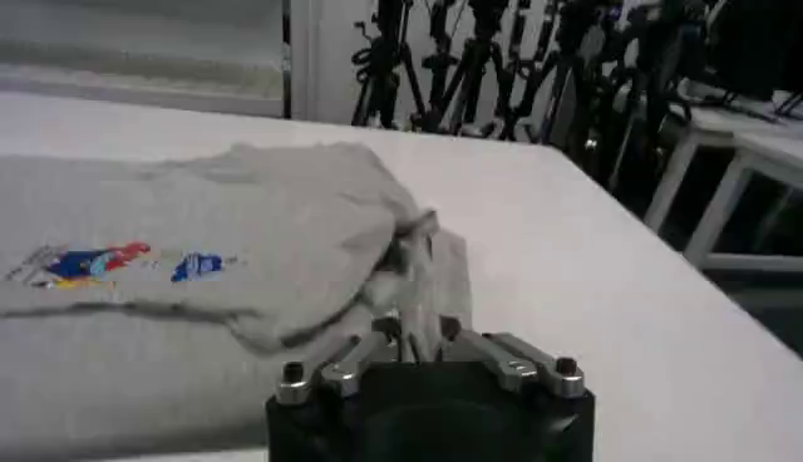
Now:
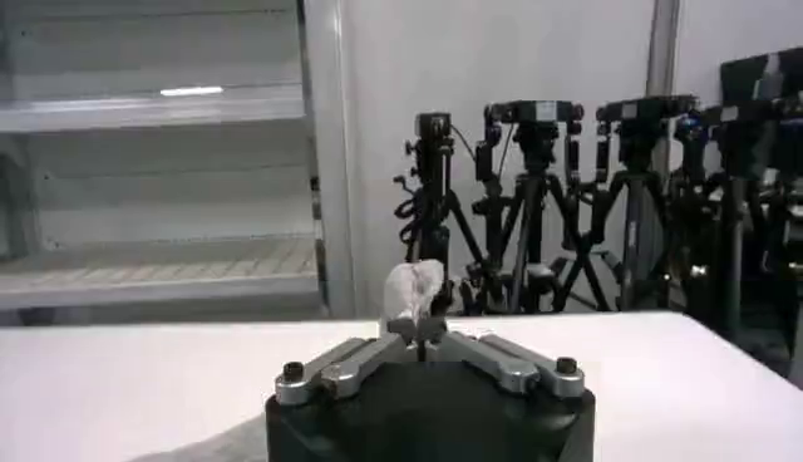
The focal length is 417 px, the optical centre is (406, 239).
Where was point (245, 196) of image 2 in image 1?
[205, 18]
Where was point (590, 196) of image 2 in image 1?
[526, 71]
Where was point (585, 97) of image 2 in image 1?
out of view
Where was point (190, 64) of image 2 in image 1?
out of view
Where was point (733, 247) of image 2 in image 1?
[624, 132]
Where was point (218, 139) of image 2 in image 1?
out of view
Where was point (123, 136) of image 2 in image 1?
out of view
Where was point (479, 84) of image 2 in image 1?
out of view
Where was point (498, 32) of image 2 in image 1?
out of view
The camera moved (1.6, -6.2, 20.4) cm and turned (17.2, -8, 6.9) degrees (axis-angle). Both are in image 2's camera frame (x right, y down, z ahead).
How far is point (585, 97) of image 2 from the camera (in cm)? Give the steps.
Match in image 1: out of view, so can't triangulate
Depth by eye ≈ 143.1 cm
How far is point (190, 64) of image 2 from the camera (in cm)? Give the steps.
Match in image 1: out of view, so can't triangulate
Depth by eye ≈ 119.3 cm
